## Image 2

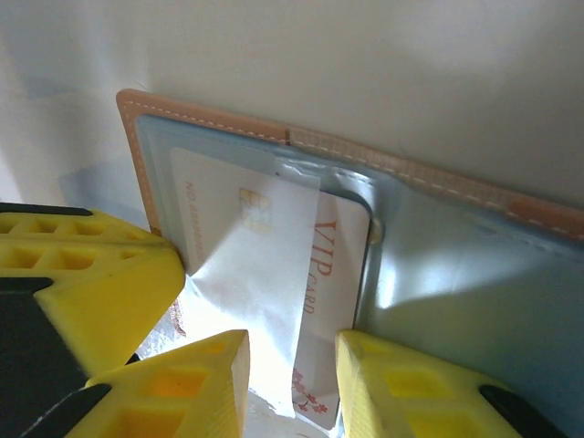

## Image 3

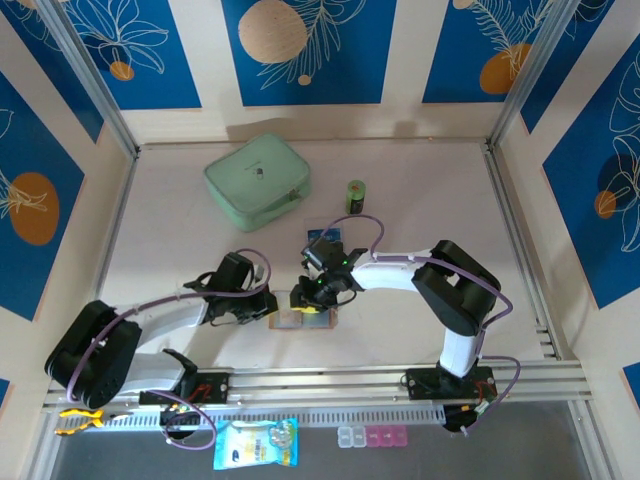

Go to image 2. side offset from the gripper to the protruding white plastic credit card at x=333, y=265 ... Right 0.8 cm
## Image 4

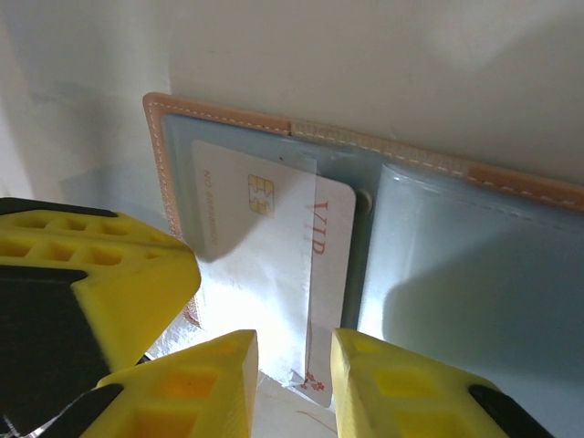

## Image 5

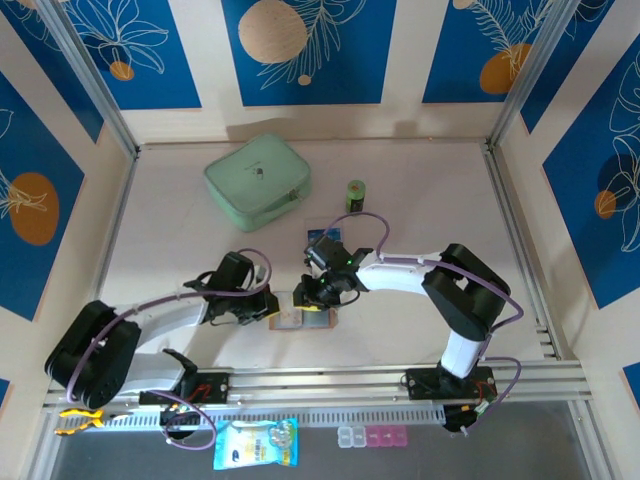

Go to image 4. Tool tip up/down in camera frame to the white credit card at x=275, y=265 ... Up
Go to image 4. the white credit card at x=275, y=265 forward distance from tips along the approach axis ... 2.2 cm
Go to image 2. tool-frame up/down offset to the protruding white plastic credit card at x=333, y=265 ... Up 2.7 cm
